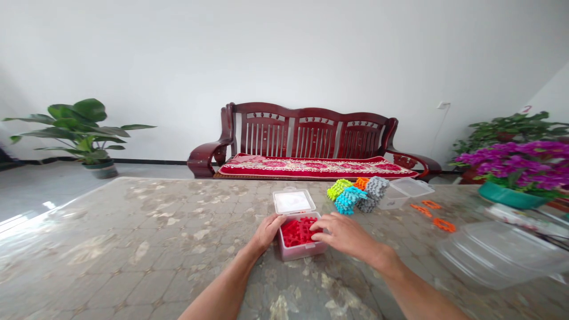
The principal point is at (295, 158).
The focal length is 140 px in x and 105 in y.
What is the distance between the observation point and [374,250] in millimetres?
241

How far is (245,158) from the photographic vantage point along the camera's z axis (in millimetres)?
1250

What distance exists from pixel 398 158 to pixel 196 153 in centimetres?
174.2

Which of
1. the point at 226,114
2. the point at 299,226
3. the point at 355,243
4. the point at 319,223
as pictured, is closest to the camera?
the point at 355,243

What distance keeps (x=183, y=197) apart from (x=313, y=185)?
20.75 inches

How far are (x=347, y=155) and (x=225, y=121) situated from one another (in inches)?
51.08

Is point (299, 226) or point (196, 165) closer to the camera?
point (299, 226)

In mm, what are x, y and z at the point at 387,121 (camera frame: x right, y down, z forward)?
(980, -515, 1484)

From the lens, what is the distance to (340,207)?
507 millimetres

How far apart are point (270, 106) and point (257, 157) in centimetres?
65.1

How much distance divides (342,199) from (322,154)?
1.02 metres

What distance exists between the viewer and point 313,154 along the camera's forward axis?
1.48 meters

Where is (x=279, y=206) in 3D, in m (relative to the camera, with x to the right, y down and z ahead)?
(-0.046, 0.189, 0.415)

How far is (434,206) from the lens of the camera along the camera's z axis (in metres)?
0.61

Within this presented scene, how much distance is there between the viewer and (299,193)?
0.47m

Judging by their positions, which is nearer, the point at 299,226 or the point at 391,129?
the point at 299,226

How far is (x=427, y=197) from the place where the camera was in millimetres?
655

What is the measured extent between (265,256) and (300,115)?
134.5 centimetres

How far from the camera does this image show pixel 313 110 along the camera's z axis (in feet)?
4.49

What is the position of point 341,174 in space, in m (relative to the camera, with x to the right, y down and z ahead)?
(0.344, 0.167, 1.053)

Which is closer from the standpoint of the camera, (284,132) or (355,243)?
(355,243)

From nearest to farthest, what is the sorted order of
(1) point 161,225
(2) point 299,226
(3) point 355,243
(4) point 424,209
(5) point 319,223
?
(3) point 355,243, (5) point 319,223, (2) point 299,226, (1) point 161,225, (4) point 424,209

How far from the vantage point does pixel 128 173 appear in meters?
1.40
